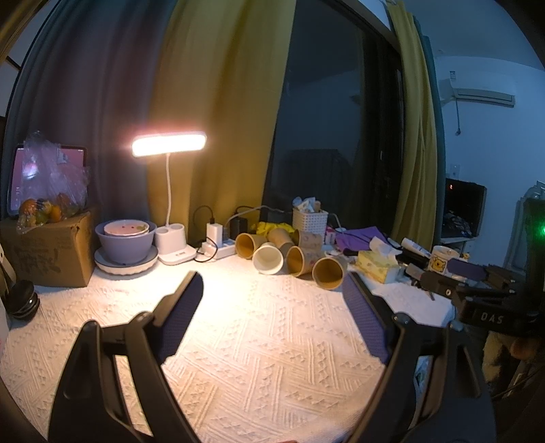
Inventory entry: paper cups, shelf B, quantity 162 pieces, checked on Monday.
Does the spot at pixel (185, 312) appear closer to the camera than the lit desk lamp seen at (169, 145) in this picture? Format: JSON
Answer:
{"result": true}
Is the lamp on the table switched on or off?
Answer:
The lamp is switched on.
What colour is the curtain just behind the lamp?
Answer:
The curtain behind the lamp is a mustard yellow.
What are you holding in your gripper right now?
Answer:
Nothing.
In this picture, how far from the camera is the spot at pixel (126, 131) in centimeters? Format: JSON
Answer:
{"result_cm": 39.0}
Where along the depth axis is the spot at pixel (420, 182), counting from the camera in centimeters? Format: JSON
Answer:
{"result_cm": 99.3}
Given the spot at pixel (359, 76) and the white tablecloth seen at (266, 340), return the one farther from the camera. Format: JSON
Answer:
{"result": "spot at pixel (359, 76)"}
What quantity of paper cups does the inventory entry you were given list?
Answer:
The entry lists 162 pieces.
